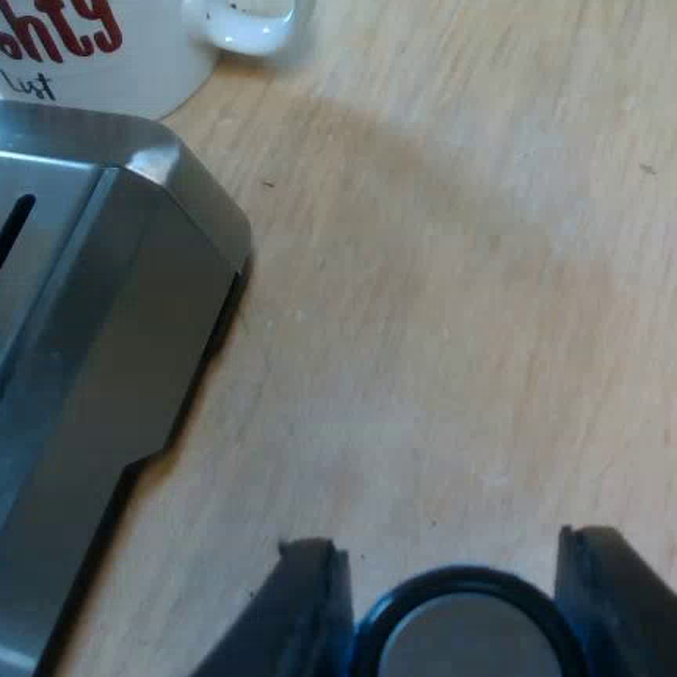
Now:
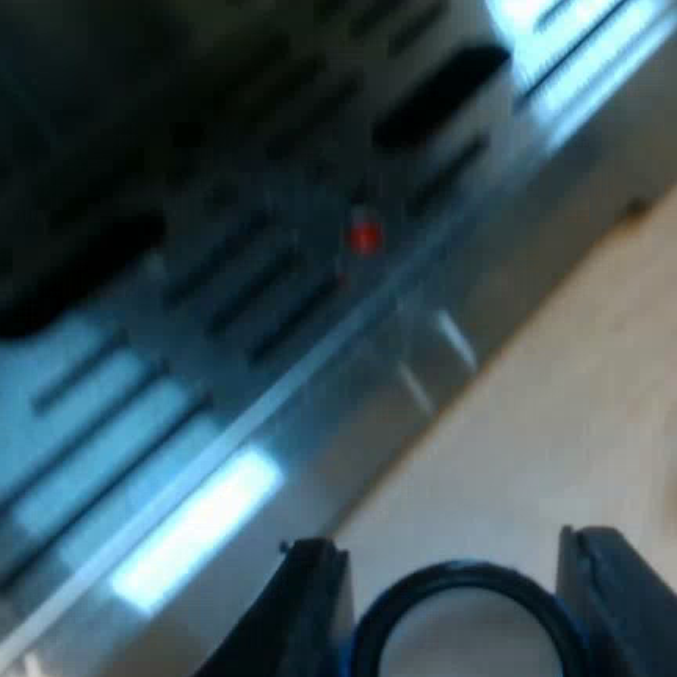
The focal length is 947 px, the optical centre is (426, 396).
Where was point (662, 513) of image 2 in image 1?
out of view
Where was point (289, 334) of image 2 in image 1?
out of view
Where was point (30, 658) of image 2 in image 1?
out of view
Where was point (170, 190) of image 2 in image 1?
out of view
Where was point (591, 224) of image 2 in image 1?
[79, 530]
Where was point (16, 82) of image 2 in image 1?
out of view
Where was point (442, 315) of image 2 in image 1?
out of view
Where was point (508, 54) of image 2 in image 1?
out of view
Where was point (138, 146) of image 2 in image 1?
out of view
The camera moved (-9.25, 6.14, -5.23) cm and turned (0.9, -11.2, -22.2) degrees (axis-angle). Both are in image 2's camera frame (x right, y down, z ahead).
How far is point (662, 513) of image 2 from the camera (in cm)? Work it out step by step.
In image 1: out of view, so can't triangulate
Depth by eye ≈ 26.6 cm
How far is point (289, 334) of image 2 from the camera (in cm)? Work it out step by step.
In image 1: out of view, so can't triangulate
Depth by eye ≈ 24.0 cm
